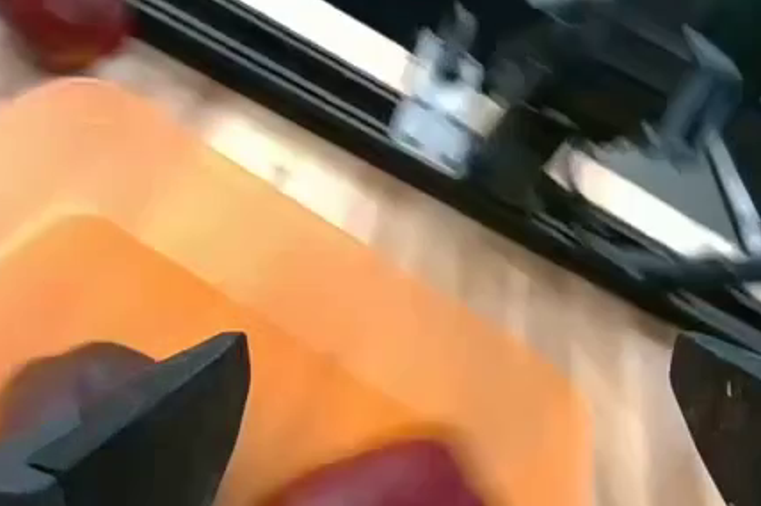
Does going left move the gripper away from the shallow orange plastic bin near (64, 229)? Return JSON.
Answer:
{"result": false}
If the gripper travels 0.06 meters the way it's pointing, do its fingertips stop short of the point level with the shallow orange plastic bin near (64, 229)? Return JSON.
Answer:
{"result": true}
